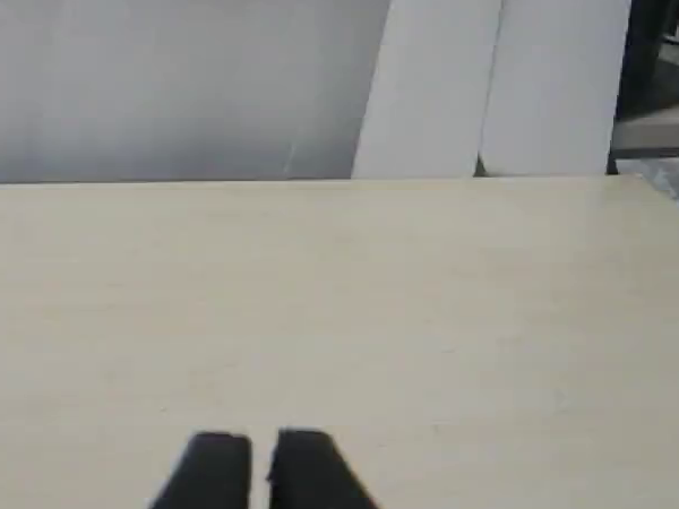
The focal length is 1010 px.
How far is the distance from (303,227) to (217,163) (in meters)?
0.115

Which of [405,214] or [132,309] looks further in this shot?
[405,214]

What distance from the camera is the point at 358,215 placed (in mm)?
725

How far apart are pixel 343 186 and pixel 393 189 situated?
0.039 m

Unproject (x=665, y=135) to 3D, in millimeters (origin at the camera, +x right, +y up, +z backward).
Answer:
(320, 117, -1045)

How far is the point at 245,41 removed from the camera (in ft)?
2.404

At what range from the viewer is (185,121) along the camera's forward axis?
746 millimetres

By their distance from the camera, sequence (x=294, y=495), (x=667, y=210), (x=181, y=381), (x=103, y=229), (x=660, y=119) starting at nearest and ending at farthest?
(x=294, y=495), (x=181, y=381), (x=103, y=229), (x=667, y=210), (x=660, y=119)

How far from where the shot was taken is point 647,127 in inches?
40.77

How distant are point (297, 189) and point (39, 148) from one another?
19.1cm

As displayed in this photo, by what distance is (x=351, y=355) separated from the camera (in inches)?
21.41

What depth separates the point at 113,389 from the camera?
48.4 cm

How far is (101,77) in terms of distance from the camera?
2.331 feet

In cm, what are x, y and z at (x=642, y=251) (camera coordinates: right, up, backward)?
(20.9, 0.2, -73.1)

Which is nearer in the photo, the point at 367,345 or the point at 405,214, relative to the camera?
the point at 367,345

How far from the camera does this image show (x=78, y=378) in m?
0.490

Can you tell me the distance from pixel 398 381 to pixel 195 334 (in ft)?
0.368
